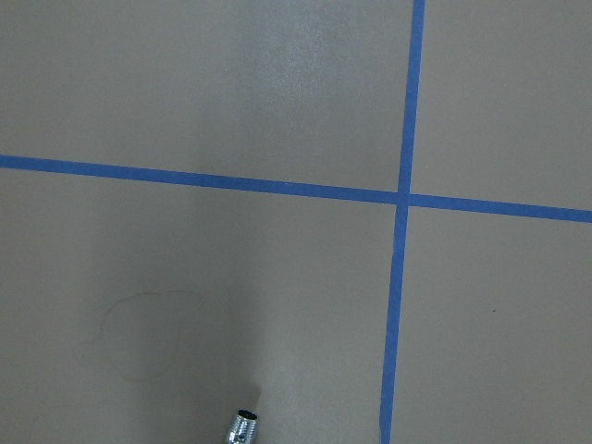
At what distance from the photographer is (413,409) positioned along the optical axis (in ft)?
1.12

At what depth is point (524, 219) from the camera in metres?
0.35

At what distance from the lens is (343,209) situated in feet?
1.14

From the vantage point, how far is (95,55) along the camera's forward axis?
34.5 cm

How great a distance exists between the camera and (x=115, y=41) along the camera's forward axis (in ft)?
1.14

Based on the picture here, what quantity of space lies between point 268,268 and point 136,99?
0.570 ft

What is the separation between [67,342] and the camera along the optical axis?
1.100 feet

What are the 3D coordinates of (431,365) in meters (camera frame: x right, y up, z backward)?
(0.109, -0.117, -0.344)

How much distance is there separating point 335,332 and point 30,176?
274 millimetres

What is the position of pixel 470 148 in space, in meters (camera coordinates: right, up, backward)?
(0.144, 0.059, -0.352)

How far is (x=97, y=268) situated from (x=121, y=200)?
0.06 metres

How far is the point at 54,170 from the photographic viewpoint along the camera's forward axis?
0.34 m

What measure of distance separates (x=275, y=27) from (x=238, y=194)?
14.2 cm

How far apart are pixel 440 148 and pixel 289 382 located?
8.89 inches

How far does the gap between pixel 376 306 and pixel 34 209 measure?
0.28 m

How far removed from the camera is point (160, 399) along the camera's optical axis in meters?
0.34

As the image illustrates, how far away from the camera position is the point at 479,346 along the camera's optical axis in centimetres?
34.6

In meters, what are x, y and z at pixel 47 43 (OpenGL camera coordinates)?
(-0.201, 0.143, -0.344)
